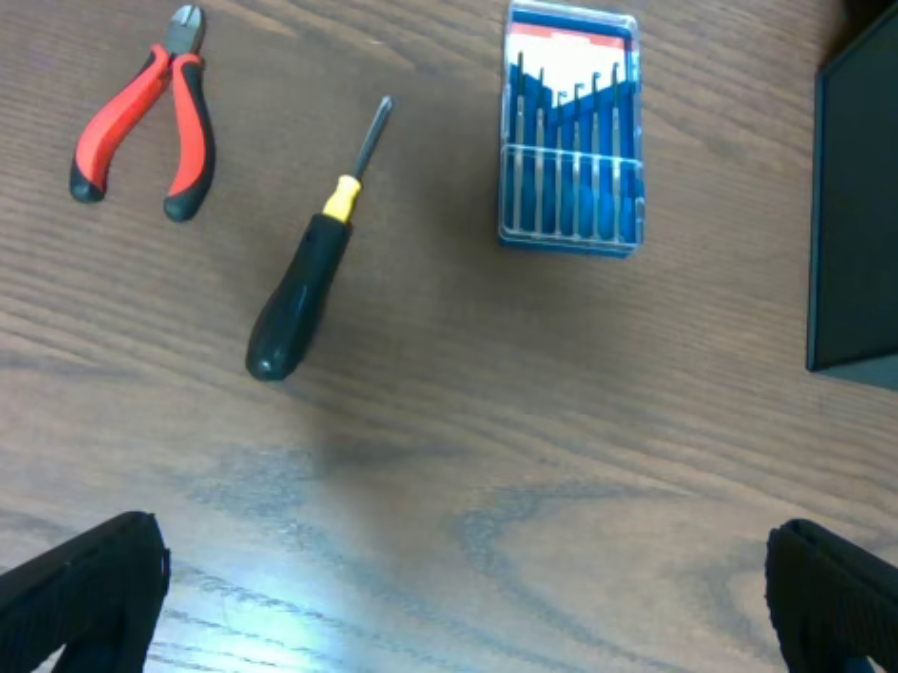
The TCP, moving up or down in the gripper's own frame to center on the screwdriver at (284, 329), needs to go 1.6in down.
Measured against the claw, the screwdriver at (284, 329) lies left.
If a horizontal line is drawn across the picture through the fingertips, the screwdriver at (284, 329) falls above it.
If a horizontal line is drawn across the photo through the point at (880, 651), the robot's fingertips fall above it.
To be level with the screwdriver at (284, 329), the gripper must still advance 6.4in.
